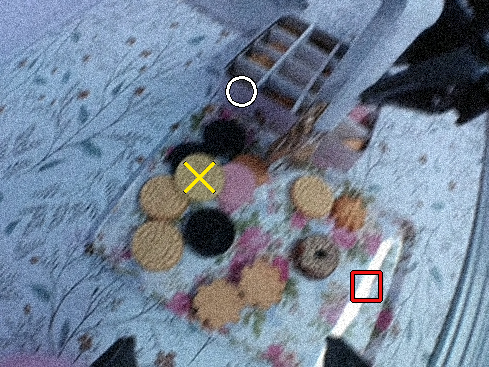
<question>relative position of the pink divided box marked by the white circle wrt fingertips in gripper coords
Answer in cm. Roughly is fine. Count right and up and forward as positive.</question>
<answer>(1, 6, 26)</answer>
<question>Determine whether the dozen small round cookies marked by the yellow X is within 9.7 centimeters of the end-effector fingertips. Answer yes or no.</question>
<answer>no</answer>
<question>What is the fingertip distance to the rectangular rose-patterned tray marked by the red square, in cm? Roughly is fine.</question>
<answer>25</answer>
